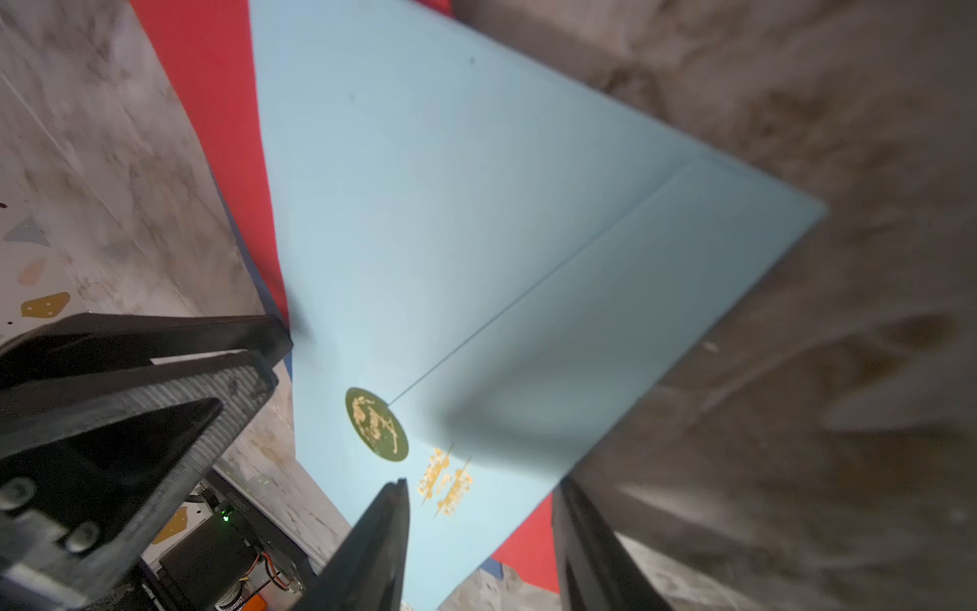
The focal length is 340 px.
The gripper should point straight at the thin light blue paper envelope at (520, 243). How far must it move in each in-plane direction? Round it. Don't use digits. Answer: Right: one centimetre and up: seven centimetres
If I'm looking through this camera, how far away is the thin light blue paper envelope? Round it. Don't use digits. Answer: Seven centimetres
